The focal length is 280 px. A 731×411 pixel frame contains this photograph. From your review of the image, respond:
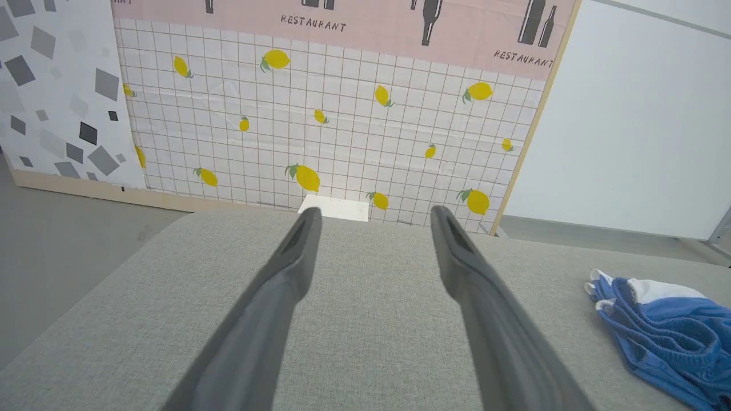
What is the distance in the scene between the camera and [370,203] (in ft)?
3.239

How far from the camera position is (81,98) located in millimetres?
854

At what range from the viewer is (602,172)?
3.558 ft

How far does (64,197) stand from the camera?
3.342ft

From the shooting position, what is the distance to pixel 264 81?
822 millimetres

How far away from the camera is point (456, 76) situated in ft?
2.630

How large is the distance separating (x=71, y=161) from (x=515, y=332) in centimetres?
140.7

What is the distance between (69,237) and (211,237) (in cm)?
85.0

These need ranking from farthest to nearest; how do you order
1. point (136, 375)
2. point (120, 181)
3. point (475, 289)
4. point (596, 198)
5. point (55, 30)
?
point (596, 198) → point (120, 181) → point (55, 30) → point (136, 375) → point (475, 289)

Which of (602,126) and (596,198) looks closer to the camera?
(602,126)

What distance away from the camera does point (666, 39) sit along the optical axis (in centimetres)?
87.1

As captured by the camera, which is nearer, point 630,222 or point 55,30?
point 55,30

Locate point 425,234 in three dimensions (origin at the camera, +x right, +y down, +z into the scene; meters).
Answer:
(0.100, 0.063, 0.454)

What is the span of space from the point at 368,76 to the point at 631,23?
2.890 feet

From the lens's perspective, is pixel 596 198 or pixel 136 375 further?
pixel 596 198

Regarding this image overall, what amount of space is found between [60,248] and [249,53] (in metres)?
0.815

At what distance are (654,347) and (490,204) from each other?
0.744 m

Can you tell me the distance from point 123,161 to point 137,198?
14.9 cm

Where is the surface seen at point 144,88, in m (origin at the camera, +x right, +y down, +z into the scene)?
(-0.665, -0.325, 0.839)

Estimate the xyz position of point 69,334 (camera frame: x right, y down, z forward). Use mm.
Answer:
(-266, 127, 240)

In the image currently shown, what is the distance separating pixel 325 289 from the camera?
0.313 metres

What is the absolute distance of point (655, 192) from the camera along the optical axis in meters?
1.114

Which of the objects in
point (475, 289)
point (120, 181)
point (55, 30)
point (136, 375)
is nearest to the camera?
point (475, 289)
